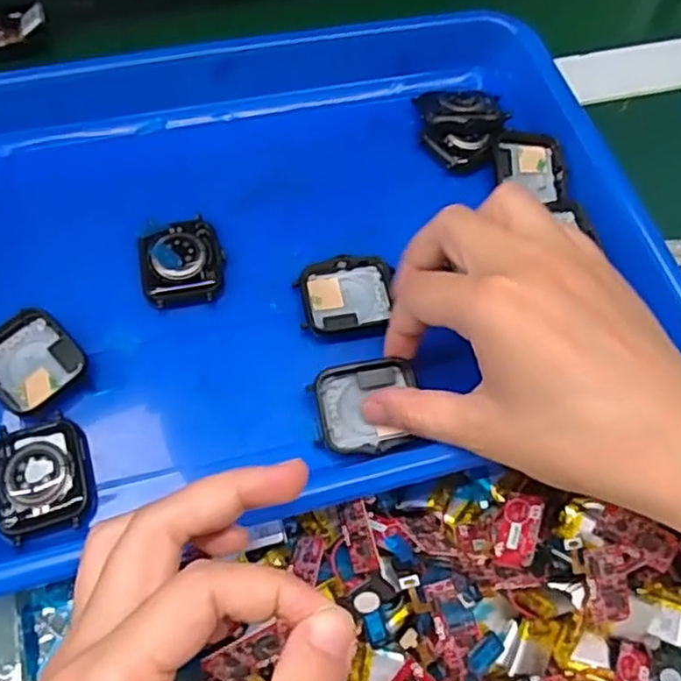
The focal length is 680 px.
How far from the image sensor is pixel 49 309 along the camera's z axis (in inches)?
11.50

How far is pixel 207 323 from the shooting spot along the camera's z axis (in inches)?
12.05

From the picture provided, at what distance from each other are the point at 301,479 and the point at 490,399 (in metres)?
0.075

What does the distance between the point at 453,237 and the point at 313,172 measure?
11.2 centimetres

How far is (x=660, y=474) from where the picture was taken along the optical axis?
0.214m

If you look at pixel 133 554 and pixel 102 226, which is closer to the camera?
pixel 133 554

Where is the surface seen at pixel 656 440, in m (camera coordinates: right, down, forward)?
(0.097, 0.031, 0.215)

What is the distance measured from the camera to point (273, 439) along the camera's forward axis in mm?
293

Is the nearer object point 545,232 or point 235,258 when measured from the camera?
point 545,232

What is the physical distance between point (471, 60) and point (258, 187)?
0.499 ft

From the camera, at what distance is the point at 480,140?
355 mm

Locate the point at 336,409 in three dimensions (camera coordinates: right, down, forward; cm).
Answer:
(-0.2, 2.9, 28.9)

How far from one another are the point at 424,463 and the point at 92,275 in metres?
0.168

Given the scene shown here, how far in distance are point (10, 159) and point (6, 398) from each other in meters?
0.126

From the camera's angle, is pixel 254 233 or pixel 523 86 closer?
pixel 254 233

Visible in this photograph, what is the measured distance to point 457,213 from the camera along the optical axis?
0.879 ft

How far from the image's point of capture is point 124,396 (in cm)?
28.9

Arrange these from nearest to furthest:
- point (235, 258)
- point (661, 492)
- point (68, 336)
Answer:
point (661, 492)
point (68, 336)
point (235, 258)

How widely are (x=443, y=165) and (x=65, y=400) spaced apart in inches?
8.53

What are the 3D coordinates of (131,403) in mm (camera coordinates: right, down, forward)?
(-89, 27, 289)

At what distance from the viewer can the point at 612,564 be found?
0.264m

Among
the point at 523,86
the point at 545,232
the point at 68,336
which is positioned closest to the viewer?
the point at 545,232

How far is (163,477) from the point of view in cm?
28.4
